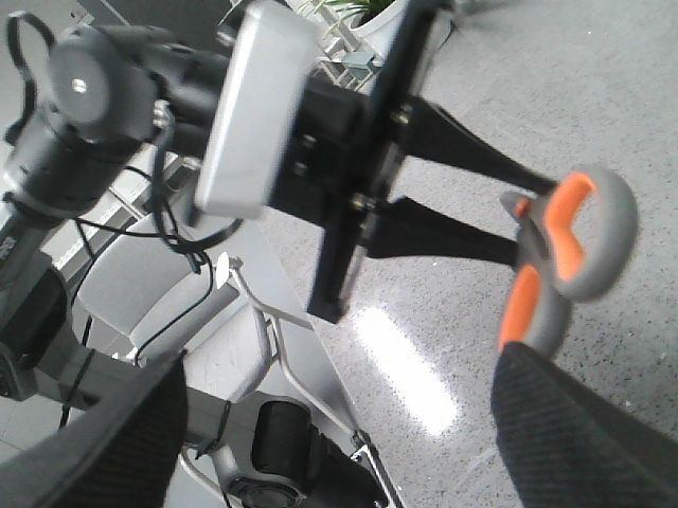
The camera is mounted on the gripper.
> From the camera's point of view, is the scissors near 561,265 more than 8 centimetres away?
yes
> How far off is the surface at 244,188 from whoever took this picture (cm)?
The z-distance from the camera to the surface at 244,188 is 17.8 centimetres.
> I'm wondering how far the tabletop near 408,366 is from the scissors near 561,265. (in cm)
Measured point to point, the scissors near 561,265 and the tabletop near 408,366 are 36.9 centimetres apart.
> The tabletop near 408,366 is it farther from camera than the surface at 17,346?
yes
